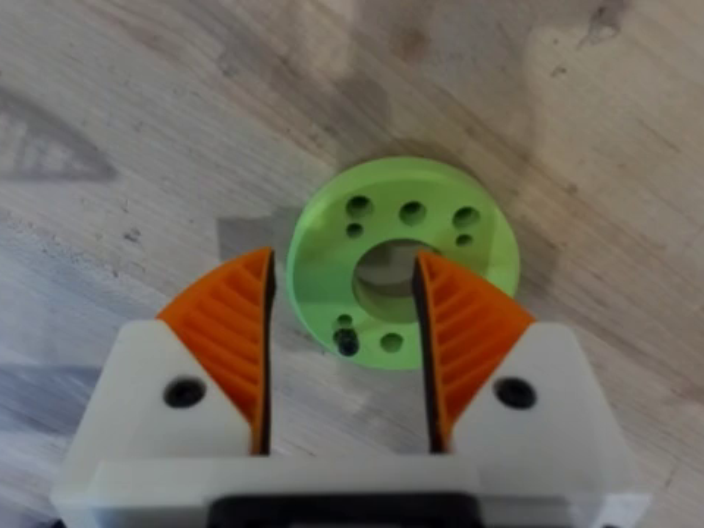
The z-distance from the camera to pixel (314, 200) is 0.21 metres.
Of the pair pixel (313, 480) and pixel (492, 47), the one farther out is pixel (492, 47).
Between pixel (635, 374) and pixel (8, 49), the one closer to the camera is pixel (8, 49).
The actual distance between pixel (313, 480) and pixel (635, 374) is close to 0.20 metres.
Comparing how far pixel (342, 437) and pixel (244, 446) are from the camera, the farther is pixel (342, 437).
A straight line from pixel (492, 47) to pixel (314, 200) would be 0.08 metres long.
Between pixel (342, 437) and pixel (8, 49), the distance is 0.22 metres.
